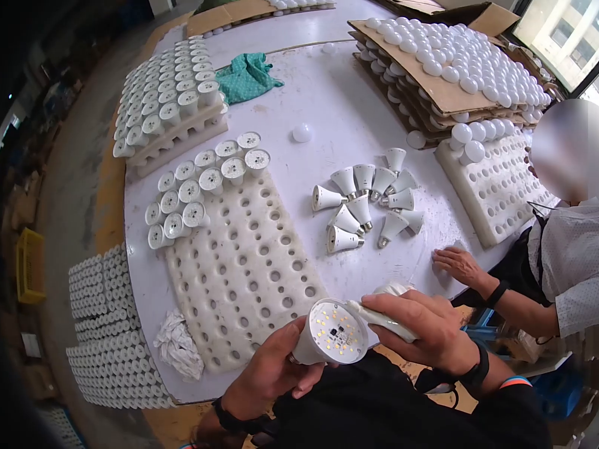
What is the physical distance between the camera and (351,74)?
0.804m

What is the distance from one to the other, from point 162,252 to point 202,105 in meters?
0.448

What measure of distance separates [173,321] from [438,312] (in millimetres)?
587

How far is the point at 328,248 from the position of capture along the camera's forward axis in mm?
571

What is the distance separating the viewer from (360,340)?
19.8 cm

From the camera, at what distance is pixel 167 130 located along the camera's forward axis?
0.581m

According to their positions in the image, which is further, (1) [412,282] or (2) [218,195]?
(2) [218,195]

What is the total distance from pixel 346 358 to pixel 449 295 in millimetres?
506

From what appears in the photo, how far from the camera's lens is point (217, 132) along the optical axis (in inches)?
27.86

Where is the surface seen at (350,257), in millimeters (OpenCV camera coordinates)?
(128, 83, 573)

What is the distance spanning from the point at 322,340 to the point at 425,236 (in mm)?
525

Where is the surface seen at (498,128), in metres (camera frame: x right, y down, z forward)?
(0.652, -0.331, 0.504)

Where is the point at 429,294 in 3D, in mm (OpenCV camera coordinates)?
(348, 193, 532)

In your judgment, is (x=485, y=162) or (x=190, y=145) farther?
(x=190, y=145)

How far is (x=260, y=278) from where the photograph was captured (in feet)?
1.760

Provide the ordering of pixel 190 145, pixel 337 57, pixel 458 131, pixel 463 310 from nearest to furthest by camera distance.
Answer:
pixel 458 131 < pixel 190 145 < pixel 337 57 < pixel 463 310

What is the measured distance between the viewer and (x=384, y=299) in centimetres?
17.1

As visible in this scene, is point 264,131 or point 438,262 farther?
point 264,131

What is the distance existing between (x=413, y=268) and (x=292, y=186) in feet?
1.316

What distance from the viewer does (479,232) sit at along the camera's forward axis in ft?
1.787

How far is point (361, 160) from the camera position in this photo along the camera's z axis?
65.5 centimetres

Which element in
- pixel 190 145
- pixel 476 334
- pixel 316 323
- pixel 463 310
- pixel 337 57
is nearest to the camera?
pixel 316 323

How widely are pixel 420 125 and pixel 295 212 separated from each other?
0.492 metres
